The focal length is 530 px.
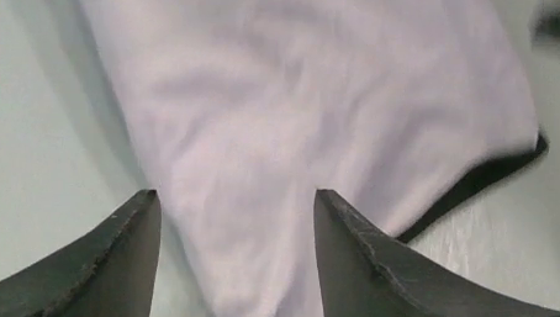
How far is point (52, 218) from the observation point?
0.21 metres

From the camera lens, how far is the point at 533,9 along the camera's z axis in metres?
0.30

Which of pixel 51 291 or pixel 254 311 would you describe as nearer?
pixel 51 291

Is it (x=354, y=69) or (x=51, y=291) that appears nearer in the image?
(x=51, y=291)

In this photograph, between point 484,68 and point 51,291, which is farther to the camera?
point 484,68

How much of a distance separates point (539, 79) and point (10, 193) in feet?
0.96

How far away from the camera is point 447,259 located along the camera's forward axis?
0.33 m

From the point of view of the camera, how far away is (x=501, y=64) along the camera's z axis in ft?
0.99

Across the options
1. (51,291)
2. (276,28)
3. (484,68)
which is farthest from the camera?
(484,68)

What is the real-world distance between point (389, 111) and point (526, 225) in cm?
15.2

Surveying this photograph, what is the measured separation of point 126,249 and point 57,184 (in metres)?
0.11

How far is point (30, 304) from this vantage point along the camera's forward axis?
0.07 meters

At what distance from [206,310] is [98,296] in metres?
0.18

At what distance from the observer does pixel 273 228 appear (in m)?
0.26

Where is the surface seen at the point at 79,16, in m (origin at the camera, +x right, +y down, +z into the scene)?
(-0.075, -0.053, 0.190)

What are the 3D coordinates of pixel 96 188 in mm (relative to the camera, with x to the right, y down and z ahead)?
(-76, 12, 214)

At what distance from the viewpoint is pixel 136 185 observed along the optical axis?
0.730 ft

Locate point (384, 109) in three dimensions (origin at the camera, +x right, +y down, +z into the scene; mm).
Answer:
(52, -25, 273)

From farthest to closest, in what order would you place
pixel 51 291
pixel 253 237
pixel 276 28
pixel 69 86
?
pixel 253 237 > pixel 276 28 > pixel 69 86 > pixel 51 291

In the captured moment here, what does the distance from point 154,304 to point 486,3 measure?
227 millimetres

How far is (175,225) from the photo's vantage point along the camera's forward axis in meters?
0.22

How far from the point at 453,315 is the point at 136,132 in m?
0.17

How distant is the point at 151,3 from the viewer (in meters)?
0.20
